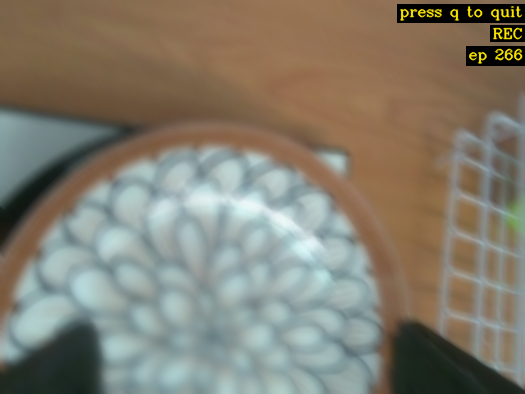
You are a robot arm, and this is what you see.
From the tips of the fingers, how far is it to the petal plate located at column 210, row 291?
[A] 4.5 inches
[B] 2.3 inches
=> [A] 4.5 inches
